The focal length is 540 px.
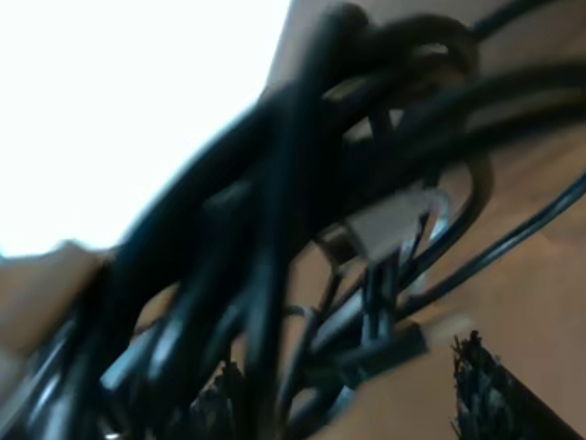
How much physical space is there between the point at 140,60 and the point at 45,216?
1.218 feet

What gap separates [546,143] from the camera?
0.22 meters

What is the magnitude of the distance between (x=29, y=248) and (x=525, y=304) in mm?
855

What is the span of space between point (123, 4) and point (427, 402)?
1.391ft

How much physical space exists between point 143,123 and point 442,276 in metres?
0.46

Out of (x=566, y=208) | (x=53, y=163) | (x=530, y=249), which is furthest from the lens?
(x=53, y=163)

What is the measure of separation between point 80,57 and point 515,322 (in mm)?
482

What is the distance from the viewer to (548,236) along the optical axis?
22.9cm

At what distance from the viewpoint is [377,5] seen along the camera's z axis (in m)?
0.36

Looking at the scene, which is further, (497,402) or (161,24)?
(161,24)

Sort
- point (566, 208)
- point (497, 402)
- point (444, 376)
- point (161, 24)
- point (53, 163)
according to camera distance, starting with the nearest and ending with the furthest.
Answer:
1. point (497, 402)
2. point (566, 208)
3. point (444, 376)
4. point (161, 24)
5. point (53, 163)

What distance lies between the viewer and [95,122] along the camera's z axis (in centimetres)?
64.3

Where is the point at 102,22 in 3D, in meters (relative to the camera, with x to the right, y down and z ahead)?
(-0.176, -0.184, 0.513)

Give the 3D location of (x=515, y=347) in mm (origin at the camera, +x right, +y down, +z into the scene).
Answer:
(109, 62, 255)

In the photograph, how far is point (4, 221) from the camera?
818 mm

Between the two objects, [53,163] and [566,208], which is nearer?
[566,208]

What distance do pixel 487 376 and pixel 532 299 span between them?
0.608 ft

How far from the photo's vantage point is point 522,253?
244 mm

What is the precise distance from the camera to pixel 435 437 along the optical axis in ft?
1.09

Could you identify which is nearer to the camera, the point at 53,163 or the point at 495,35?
the point at 495,35

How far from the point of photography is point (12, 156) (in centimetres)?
68.0

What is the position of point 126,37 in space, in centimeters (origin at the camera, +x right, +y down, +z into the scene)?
(-15.9, -17.7, 53.4)

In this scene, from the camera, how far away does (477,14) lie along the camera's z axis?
0.864ft
